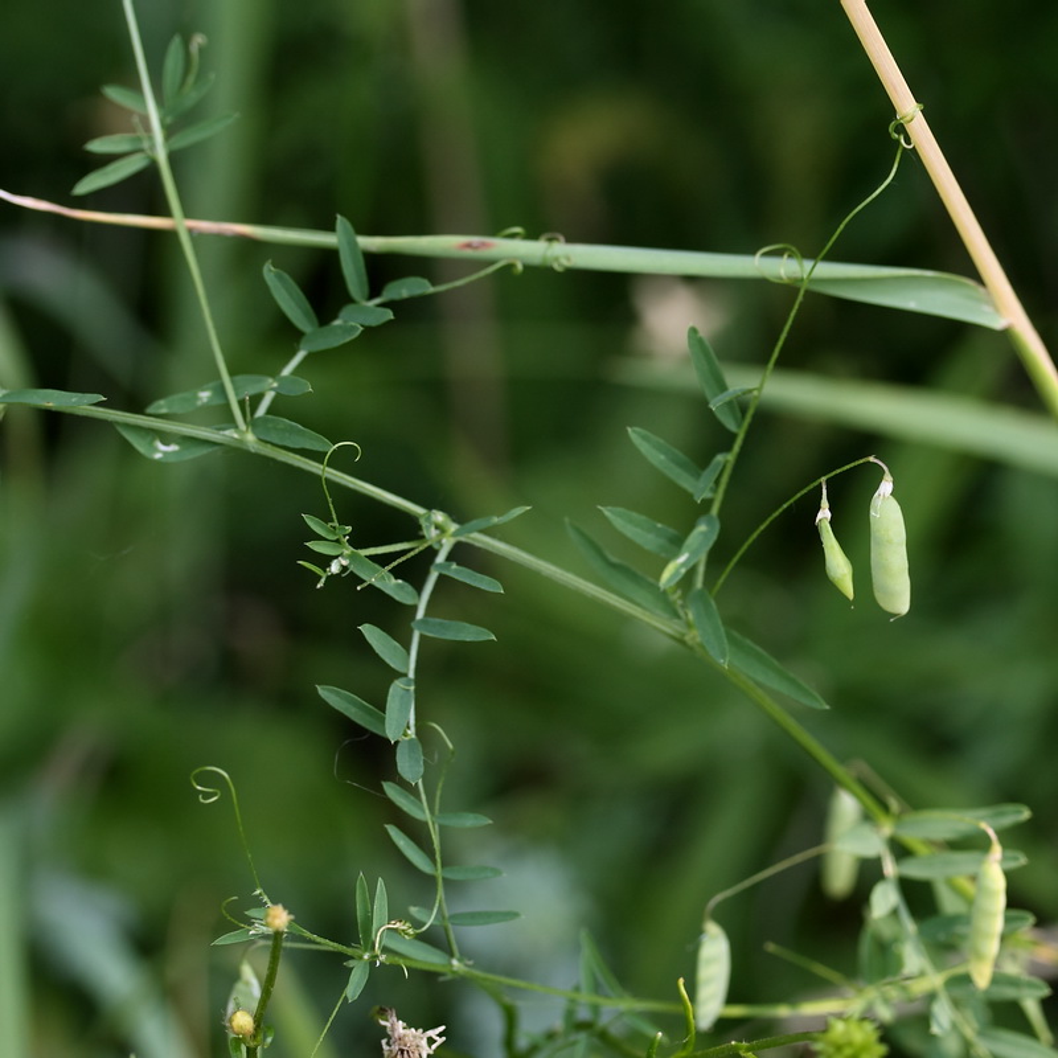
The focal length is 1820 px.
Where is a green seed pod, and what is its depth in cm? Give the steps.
Position in the image: (987, 918)
Opposite edges: (979, 988), (995, 844)
Size in the image = √((995 - 979)² + (988 - 844)²) = 145 px
Actual size ≈ 2.5 cm
Depth = focal length × actual size / size in the image = 1820 × 2.5 / 145 = 31.4 cm
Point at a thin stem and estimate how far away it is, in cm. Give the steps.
Position in the image: (787, 331)
Opposite edges: (710, 508), (901, 146)
Size in the image = √((901 - 710)² + (508 - 146)²) = 409 px
Actual size ≈ 7.1 cm
Depth = focal length × actual size / size in the image = 1820 × 7.1 / 409 = 31.6 cm
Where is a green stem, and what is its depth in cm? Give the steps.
Position in the image: (538, 570)
Opposite edges: (89, 405), (882, 808)
Size in the image = √((882 - 89)² + (808 - 405)²) = 890 px
Actual size ≈ 15.4 cm
Depth = focal length × actual size / size in the image = 1820 × 15.4 / 890 = 31.5 cm
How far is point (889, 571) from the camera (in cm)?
30.4
